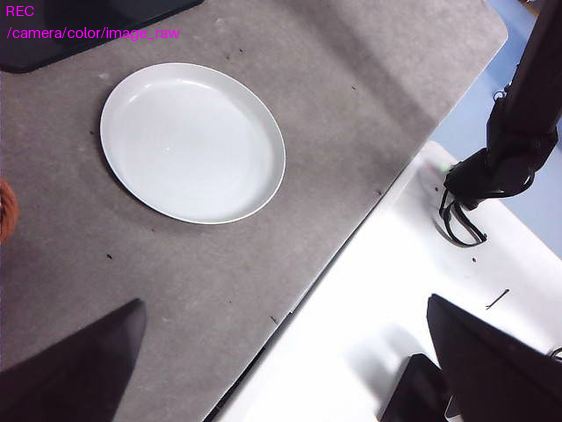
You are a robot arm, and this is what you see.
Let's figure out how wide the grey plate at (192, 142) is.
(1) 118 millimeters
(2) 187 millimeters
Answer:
(2)
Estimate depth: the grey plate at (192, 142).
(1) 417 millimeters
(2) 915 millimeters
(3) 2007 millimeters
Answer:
(1)
